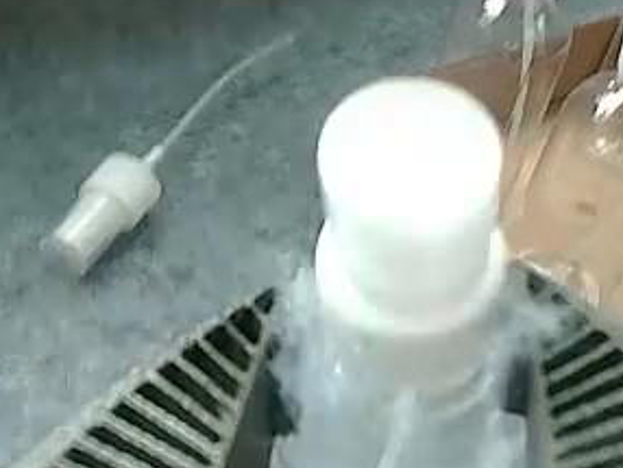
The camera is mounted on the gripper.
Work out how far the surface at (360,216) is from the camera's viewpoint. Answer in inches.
4.0
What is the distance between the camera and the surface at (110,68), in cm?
44.2
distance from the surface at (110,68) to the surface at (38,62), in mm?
31
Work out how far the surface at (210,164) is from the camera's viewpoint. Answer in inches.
16.1
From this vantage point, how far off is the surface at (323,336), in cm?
12.0
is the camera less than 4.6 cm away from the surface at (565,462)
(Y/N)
N
